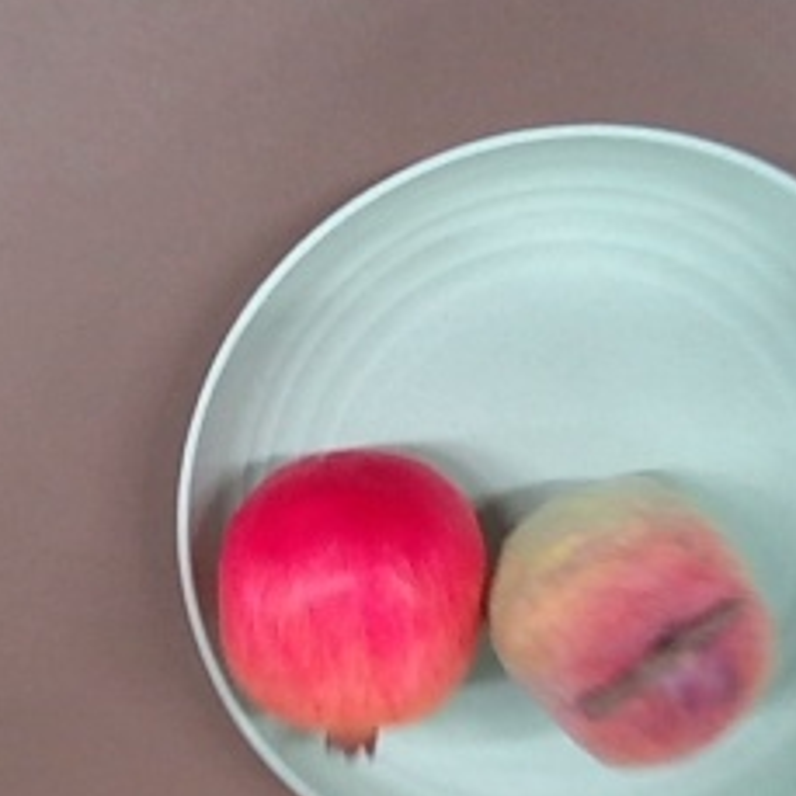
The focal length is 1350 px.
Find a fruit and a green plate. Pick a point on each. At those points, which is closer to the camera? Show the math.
Fruit: pixel (352, 561), depth ≈ 34.8 cm
Green plate: pixel (540, 311), depth ≈ 38.8 cm
Compare the depths: 34.8 < 38.8
Closer to the camera: fruit
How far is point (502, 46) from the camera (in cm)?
37.0
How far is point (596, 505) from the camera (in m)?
0.376
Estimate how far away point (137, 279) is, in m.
0.390
